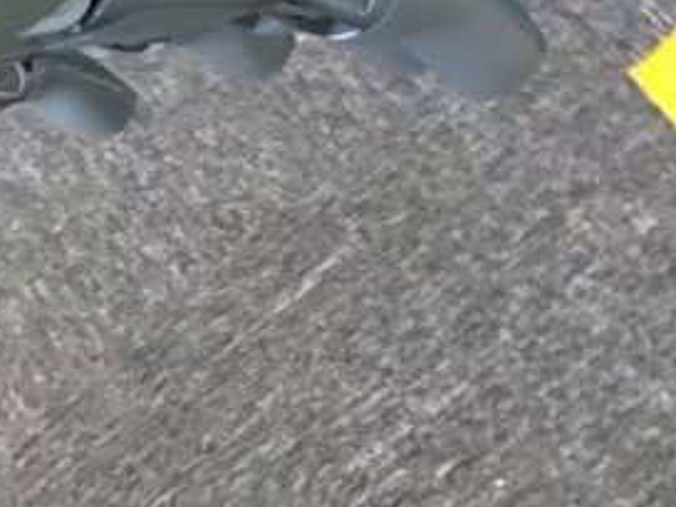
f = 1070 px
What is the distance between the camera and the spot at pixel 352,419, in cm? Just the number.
66.9

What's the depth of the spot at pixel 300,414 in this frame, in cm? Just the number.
68.0

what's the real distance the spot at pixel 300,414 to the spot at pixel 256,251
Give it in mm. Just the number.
118

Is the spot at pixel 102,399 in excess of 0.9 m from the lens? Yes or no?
no

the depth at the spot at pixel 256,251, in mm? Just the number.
725

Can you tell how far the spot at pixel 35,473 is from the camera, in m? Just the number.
0.719

